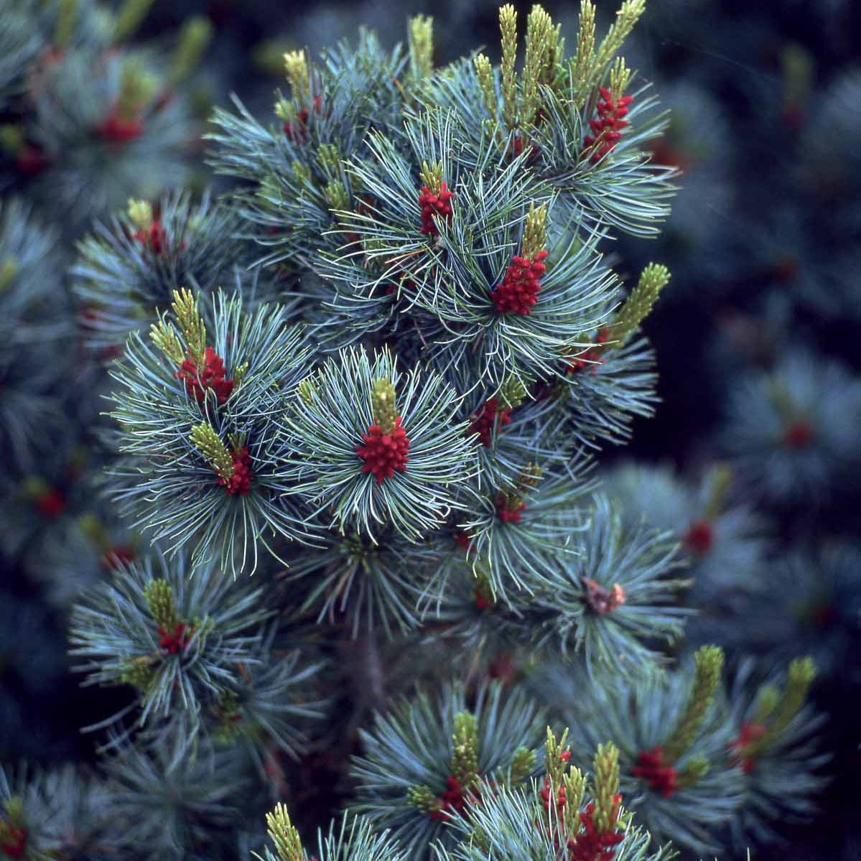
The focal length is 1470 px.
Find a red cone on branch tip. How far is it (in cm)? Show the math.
Position in the image: (607, 123)
Edges: (593, 162), (622, 95)
Span in pixels = √((622 - 593)² + (162 - 95)²) = 73 px
Real span ≈ 3.1 cm
Distance = focal length · real span / span in pixels = 1470 · 3.1 / 73 = 62.4 cm
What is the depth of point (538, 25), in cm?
60.7
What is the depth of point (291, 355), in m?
0.633
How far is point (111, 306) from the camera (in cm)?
74.6
